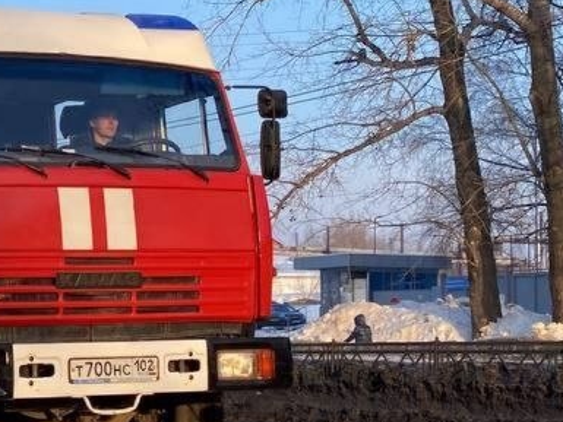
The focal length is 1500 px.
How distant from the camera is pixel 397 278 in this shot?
65.3 metres

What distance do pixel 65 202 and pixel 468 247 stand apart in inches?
821

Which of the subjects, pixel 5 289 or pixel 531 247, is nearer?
pixel 5 289

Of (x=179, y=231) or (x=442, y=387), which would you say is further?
(x=442, y=387)

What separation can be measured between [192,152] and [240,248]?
27.1 inches

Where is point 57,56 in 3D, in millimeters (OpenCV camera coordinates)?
(-1393, -970, 9320)

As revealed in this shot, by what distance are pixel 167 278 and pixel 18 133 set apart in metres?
1.25

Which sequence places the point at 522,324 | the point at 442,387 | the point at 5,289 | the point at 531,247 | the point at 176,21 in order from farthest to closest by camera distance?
1. the point at 531,247
2. the point at 522,324
3. the point at 442,387
4. the point at 176,21
5. the point at 5,289

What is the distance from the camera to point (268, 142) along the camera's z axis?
1006 cm

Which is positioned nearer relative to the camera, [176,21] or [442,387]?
[176,21]

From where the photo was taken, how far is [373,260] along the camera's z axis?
6190 cm

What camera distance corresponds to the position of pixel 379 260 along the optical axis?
62.3 meters

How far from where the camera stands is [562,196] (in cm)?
2661

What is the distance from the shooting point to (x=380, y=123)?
26966mm

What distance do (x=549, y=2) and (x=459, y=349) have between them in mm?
8583

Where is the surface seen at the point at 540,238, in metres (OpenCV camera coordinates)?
(5.65, 0.64, 34.33)

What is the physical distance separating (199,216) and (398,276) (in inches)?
2213

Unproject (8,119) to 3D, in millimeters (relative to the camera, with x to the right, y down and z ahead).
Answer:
(-1649, -562, 8989)

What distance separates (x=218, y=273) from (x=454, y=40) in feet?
59.6

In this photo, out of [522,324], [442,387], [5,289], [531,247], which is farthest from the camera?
[531,247]

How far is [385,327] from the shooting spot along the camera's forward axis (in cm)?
3248

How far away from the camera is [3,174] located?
859 centimetres

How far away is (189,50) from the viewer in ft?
32.4
